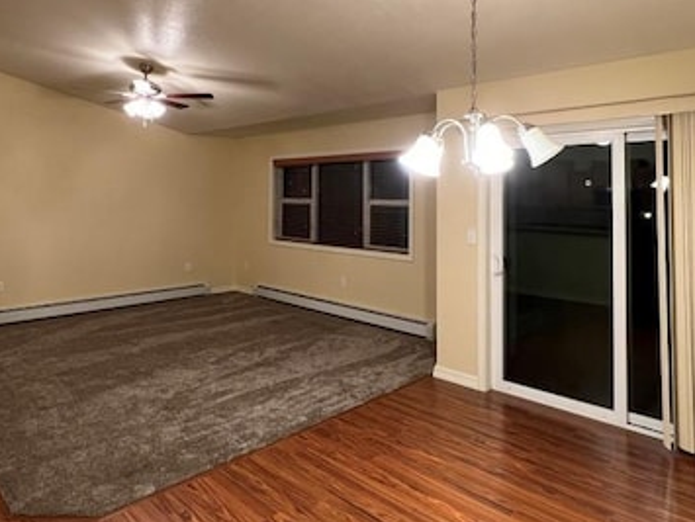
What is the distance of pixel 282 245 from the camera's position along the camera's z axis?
23.8 ft

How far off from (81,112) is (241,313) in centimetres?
336

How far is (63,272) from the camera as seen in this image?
19.6ft

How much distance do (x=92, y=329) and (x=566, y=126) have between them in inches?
203

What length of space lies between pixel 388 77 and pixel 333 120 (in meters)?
2.14

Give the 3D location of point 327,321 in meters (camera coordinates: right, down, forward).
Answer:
(-0.28, 0.69, 6.26)

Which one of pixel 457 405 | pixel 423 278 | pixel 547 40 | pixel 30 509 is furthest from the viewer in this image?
pixel 423 278

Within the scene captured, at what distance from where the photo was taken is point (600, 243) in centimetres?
370

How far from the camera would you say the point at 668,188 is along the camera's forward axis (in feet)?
10.5

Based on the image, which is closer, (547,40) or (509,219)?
(547,40)

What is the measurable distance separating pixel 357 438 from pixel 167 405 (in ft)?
4.60

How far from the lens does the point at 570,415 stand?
3867 mm

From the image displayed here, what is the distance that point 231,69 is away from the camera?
4.17 meters

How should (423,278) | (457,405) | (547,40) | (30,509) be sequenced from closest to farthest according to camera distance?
(30,509), (547,40), (457,405), (423,278)

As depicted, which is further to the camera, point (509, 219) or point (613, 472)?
point (509, 219)

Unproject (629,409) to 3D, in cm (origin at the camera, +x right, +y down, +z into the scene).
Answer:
(188, 95, 369)

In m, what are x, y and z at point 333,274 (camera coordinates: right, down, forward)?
(-0.22, 0.12, 6.72)

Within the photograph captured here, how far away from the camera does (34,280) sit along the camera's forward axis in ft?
18.7

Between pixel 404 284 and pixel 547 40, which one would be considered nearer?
pixel 547 40

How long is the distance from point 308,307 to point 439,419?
3433 millimetres

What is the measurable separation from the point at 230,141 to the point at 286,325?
3.43 m

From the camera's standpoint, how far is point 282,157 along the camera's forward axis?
707cm

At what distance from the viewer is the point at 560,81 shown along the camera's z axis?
3.51 meters
